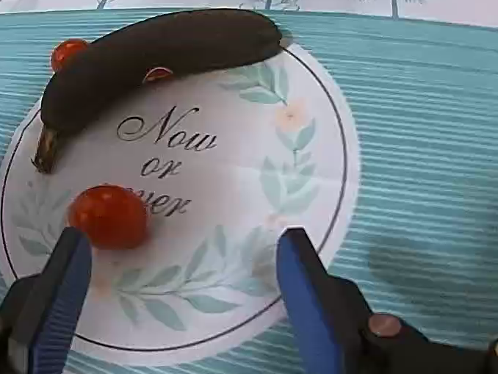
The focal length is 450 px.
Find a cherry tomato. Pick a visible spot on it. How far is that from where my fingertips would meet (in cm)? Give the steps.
Where the fingertips would meet: at (186, 244), depth ≈ 12.9 cm
Cherry tomato: at (109, 213), depth ≈ 19.6 cm
Forward = object depth − fingertip depth = 19.6 − 12.9 = 6.7 cm
Right of the fingertips ≈ -3.4 cm
Down from the fingertips ≈ 0.5 cm
Total distance = √(forward² + right² + down²) = √(6.7² + (-3.4)² + 0.5²) = 7.5 cm
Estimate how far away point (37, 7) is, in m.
0.361
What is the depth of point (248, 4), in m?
0.286
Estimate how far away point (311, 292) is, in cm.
9.2
